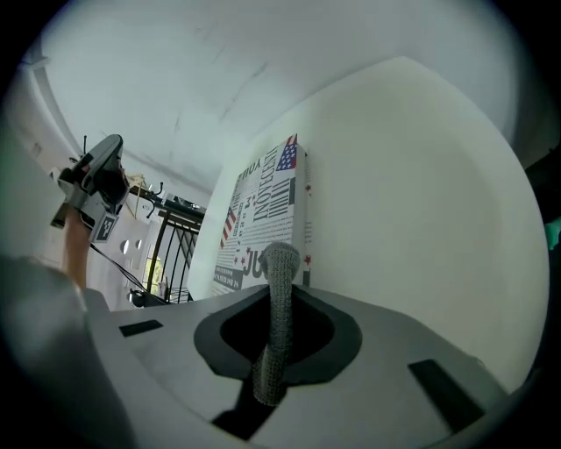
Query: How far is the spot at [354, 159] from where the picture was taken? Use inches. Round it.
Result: 5 in
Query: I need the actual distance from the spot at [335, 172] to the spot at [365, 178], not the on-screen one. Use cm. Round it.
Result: 4 cm
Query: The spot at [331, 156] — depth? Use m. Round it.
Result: 0.16 m
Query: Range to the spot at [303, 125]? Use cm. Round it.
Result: 24 cm
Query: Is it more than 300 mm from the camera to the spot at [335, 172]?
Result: no
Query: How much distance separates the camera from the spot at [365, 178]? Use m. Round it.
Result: 0.12 m
